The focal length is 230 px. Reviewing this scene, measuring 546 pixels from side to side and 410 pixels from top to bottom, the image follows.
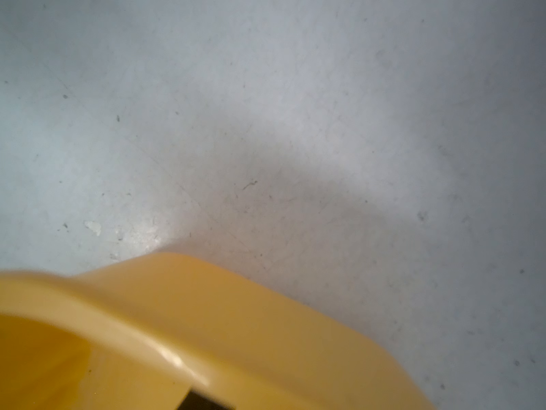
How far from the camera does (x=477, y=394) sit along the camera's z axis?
9.4 centimetres

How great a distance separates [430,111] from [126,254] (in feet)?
0.454

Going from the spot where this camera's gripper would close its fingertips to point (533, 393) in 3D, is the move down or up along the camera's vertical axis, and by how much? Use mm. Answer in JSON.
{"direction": "down", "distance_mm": 18}

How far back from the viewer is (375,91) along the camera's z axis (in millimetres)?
91

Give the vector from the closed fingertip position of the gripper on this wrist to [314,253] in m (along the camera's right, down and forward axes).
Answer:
(0.019, -0.032, 0.001)

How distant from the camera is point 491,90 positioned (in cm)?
8.9

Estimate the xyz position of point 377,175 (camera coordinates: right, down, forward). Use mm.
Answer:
(42, -11, 93)

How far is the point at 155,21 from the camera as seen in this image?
0.312ft

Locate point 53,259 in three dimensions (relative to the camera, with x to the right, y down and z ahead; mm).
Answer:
(-103, 24, 104)

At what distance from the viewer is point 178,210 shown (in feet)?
0.324

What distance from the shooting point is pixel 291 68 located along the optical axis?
93 millimetres

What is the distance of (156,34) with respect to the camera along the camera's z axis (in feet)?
0.313

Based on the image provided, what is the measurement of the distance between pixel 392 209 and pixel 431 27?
66mm

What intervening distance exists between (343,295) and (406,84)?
0.268ft

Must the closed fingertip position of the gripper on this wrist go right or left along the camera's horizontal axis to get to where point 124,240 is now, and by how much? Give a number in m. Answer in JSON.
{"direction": "left", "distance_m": 0.065}

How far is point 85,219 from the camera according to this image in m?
0.102

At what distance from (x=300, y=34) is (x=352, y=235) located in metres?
0.078

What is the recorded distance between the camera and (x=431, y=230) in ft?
0.303

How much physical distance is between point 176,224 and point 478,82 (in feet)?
0.430

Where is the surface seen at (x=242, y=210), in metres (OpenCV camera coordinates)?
(-0.013, 0.002, 0.097)

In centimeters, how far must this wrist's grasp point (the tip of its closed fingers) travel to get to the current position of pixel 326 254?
4.0

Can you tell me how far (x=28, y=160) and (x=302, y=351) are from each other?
13.9cm
